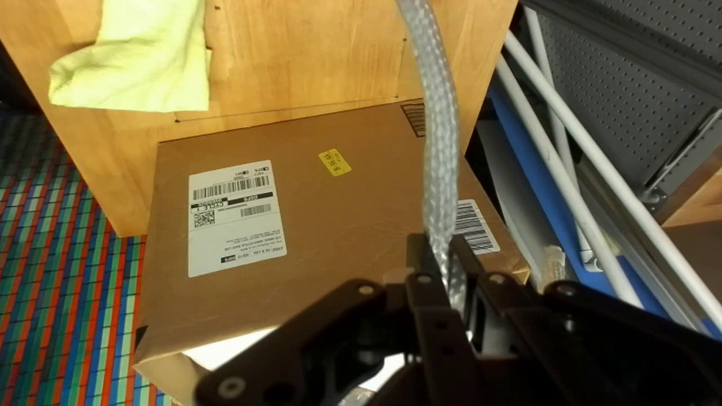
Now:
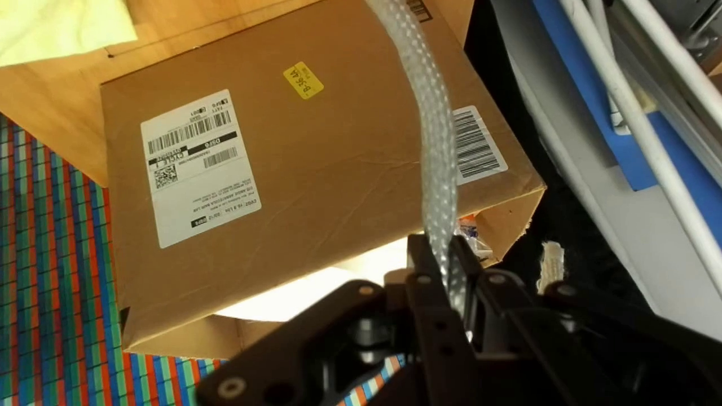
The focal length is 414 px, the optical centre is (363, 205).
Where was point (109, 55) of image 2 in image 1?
[176, 120]
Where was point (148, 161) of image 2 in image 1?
[190, 205]
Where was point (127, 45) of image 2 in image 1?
[195, 114]
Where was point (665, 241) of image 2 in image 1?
hidden
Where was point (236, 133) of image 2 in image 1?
[272, 193]
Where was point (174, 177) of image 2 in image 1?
[211, 220]
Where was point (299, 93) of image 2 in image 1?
[330, 171]
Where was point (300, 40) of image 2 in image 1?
[335, 134]
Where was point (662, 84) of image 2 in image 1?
[624, 232]
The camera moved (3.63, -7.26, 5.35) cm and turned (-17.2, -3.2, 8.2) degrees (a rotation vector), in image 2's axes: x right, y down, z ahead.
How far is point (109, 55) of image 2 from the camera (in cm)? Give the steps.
Same point in image 1: (176, 120)
Lens distortion: small
Corrected for the turn = (176, 120) rotated by (17.2, 3.2, -8.2) degrees = (165, 12)
Disparity in x = 165 - 109 = 56 px
Pixels from centre = 165 - 363 = -198 px
Depth = (focal length * move right - pixels from centre * move ahead) / disparity = (414 * 3.63 - (-198) * 5.35) / 56 = (1502.82 - (-1059.3)) / 56 = 2562.12 / 56 = 45.8 cm
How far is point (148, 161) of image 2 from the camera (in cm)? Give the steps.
Same point in image 1: (190, 205)
Lens distortion: small
Corrected for the turn = (190, 205) rotated by (17.2, 3.2, -8.2) degrees = (204, 103)
Disparity in y = 103 - 161 = -58 px
Pixels from centre = 103 - 205 = -102 px
Depth = (focal length * move down - pixels from centre * move ahead) / disparity = (414 * (-7.26) - (-102) * 5.35) / (-58) = (-3005.64 - (-545.7)) / (-58) = -2459.94 / (-58) = 42.4 cm
